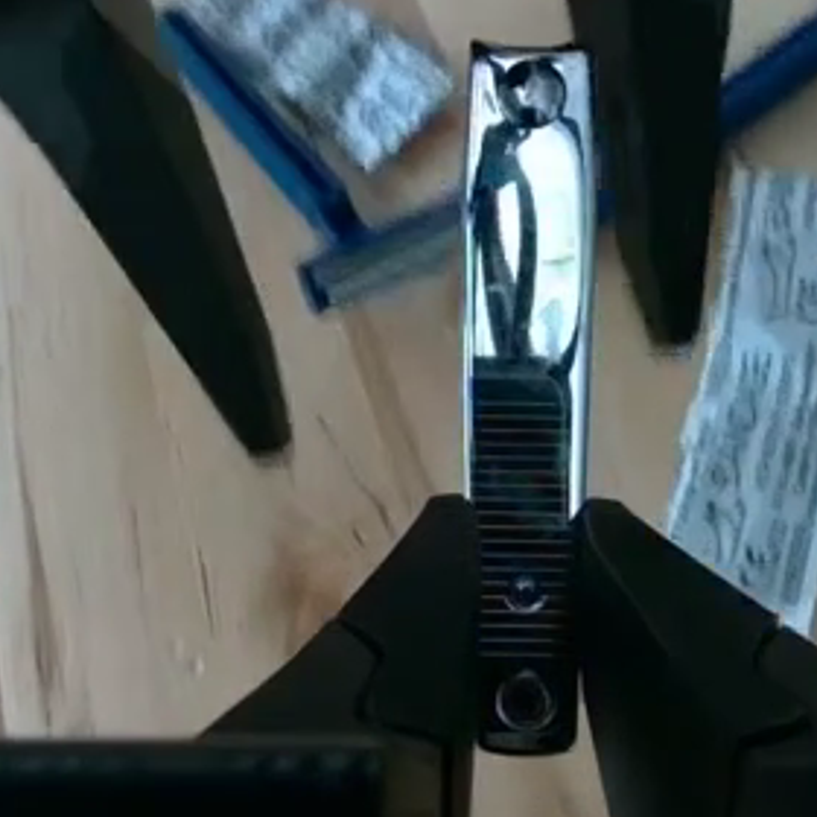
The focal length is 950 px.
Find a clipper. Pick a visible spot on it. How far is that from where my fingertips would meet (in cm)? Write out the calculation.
Where the fingertips would meet: at (528, 561), depth: about 11.0 cm
Clipper: at (529, 185), depth: about 10.5 cm
Ahead = object depth - fingertip depth = 10.5 - 11.0 = -0.5 cm
Right of the fingertips: about 0.0 cm
Down from the fingertips: about -4.2 cm
Distance = sqrt(ahead^2 + right^2 + down^2) = sqrt((-0.5)^2 + 0.0^2 + (-4.2)^2) = 4.2 cm
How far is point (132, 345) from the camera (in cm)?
21.2
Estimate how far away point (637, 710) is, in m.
0.079
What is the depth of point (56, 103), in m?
0.099
